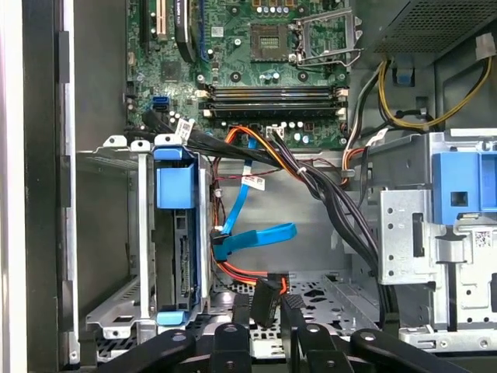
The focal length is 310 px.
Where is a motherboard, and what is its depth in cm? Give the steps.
Position in the image: (218, 64)
Opposite edges: (127, 70), (347, 74)
Span in pixels = √((347 − 127)² + (74 − 70)²) = 220 px
Physical span ≈ 24.3 cm
Distance from the camera = focal length × physical span ÷ span in pixels = 310 × 24.3 ÷ 220 = 34.2 cm
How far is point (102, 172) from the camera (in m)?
0.282
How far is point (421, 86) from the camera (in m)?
0.355
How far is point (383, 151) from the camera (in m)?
0.262
